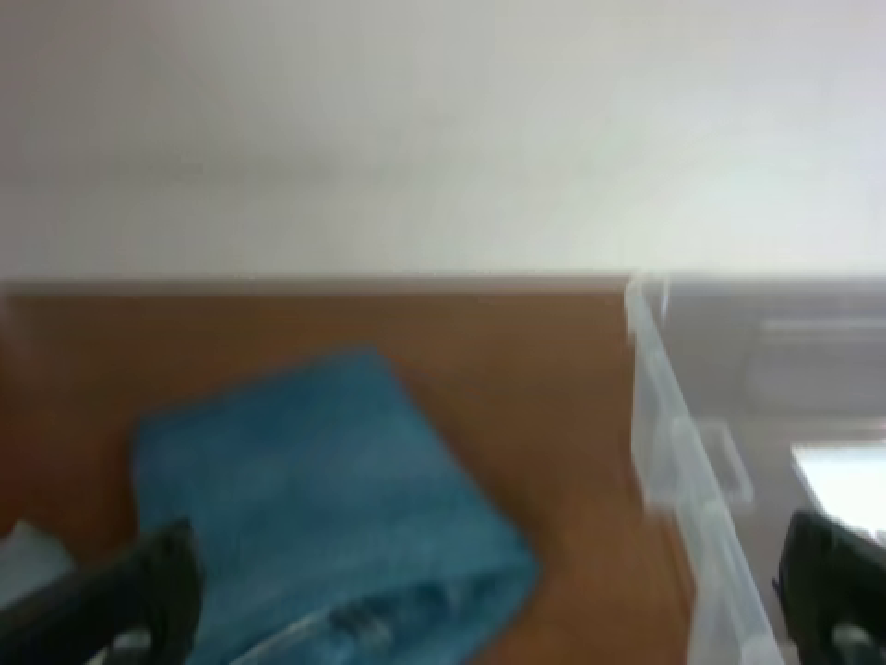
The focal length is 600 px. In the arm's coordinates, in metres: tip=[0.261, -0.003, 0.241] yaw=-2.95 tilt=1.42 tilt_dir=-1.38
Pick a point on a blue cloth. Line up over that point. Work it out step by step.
Blue cloth: at (370, 566)
Spot straight below the gripper: below the image
Offset right in the image ≈ -0.065 m
Offset up in the image ≈ 0.128 m
Image right, in the arm's axes = (cos(yaw), sin(yaw)) = (cos(-2.95), sin(-2.95)) = (-0.982, -0.190)
Image up, in the arm's axes = (-sin(yaw), cos(yaw)) = (0.190, -0.982)
Move = offset right × image right + offset up × image up = -0.065 × (-0.982, -0.190) + 0.128 × (0.190, -0.982) = (0.088, -0.113) m
Target = tip + move = (0.261, -0.003) + (0.088, -0.113) = (0.349, -0.116) m
Distance to move = √(0.088² + (-0.113)²) = 0.143 m
Already lined up (within 0.02 m)? 0.143 ≥ 0.02, so no
